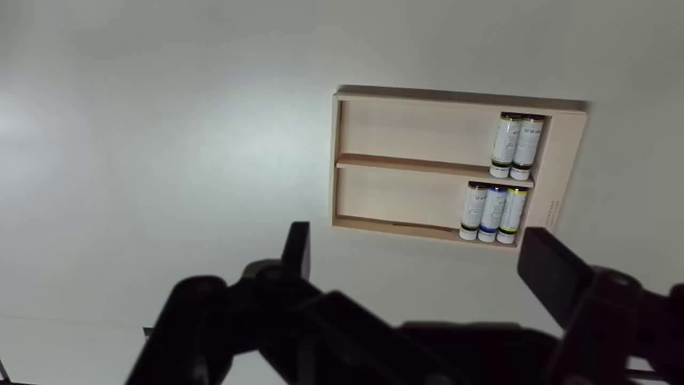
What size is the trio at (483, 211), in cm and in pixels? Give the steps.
True size ~ 7.1 cm
Opposite edges: (463, 209), (520, 216)
Size in the image = sqrt((520 - 463)**2 + (216 - 209)**2) = 57 px
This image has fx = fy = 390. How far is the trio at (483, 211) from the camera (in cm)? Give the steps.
Depth = focal length * true size / size in the image = 390 * 7.1 / 57 = 48.6 cm
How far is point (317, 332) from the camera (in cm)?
8.9
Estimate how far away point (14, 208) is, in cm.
61.6
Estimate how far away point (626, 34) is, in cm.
42.2
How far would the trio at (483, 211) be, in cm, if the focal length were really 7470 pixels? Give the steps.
Depth = focal length * true size / size in the image = 7470 * 7.1 / 57 = 930.5 cm
